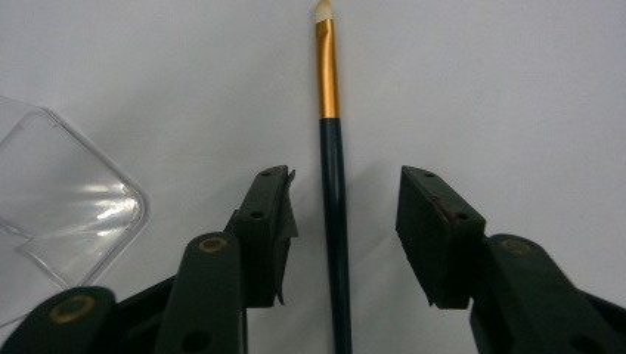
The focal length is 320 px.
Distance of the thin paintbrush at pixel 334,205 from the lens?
11 centimeters
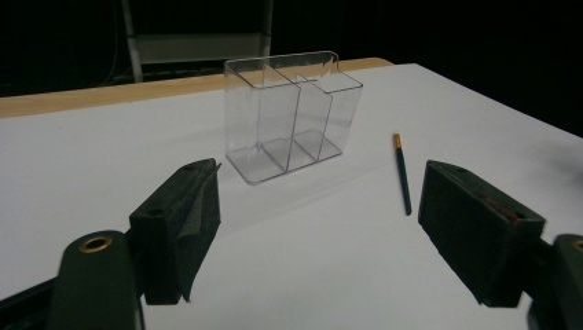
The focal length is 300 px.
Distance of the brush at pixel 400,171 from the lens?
34 centimeters
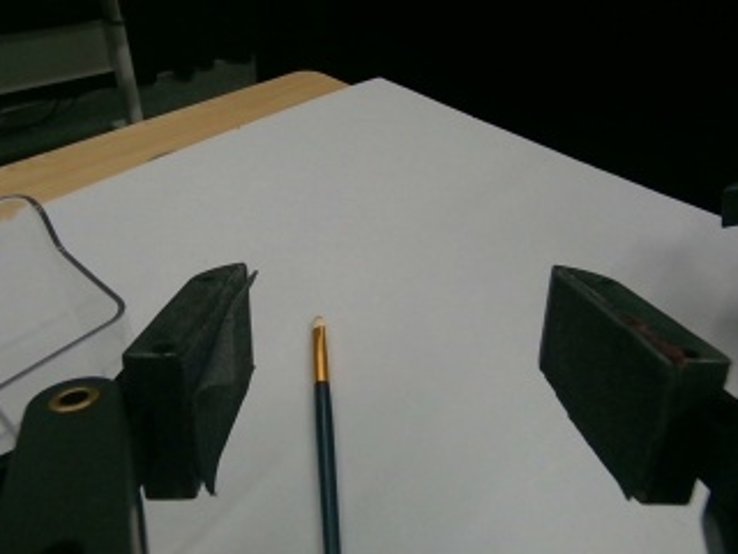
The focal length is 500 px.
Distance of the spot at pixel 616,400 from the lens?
8 centimeters
